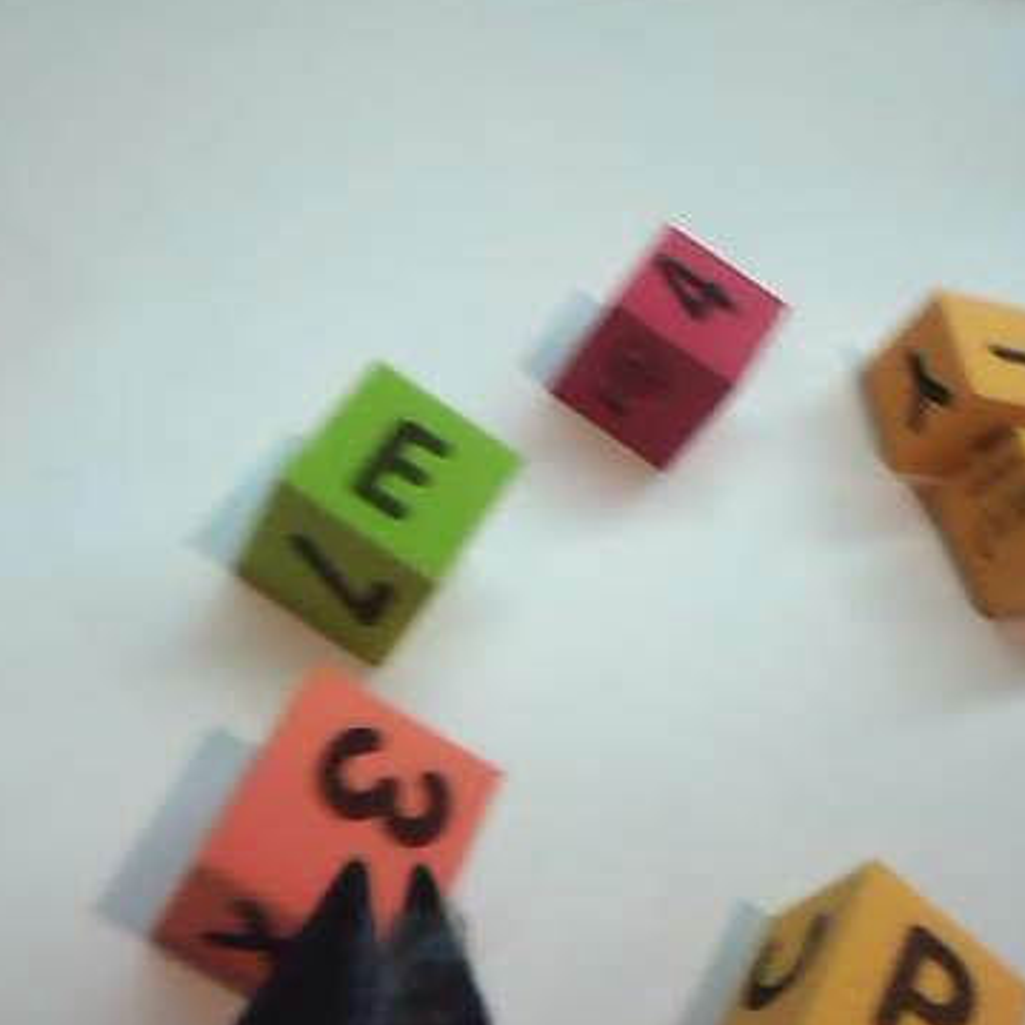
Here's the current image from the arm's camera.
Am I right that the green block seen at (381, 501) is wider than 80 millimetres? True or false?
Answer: False.
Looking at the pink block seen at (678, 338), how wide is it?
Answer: 46 millimetres.
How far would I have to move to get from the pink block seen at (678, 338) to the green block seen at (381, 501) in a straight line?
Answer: 125 millimetres.
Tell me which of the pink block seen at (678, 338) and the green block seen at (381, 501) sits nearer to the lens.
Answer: The green block.
